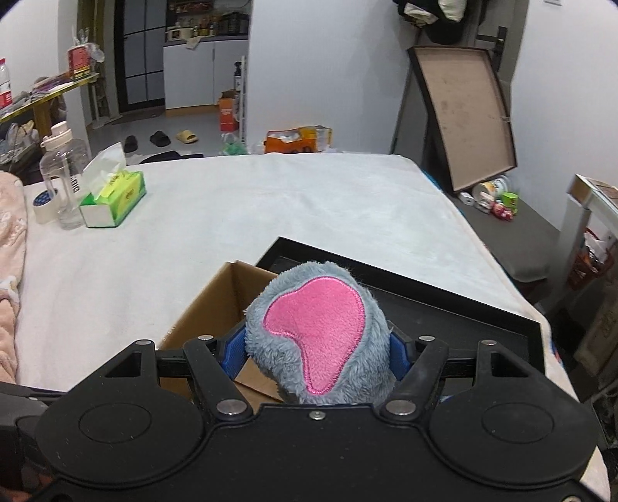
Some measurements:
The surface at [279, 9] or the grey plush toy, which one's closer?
The grey plush toy is nearer the lens.
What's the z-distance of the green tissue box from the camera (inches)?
It's about 17.2 inches away.
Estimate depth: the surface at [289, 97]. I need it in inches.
It's roughly 55.0 inches from the lens.
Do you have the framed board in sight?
yep
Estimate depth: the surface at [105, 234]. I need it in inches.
About 17.2 inches.
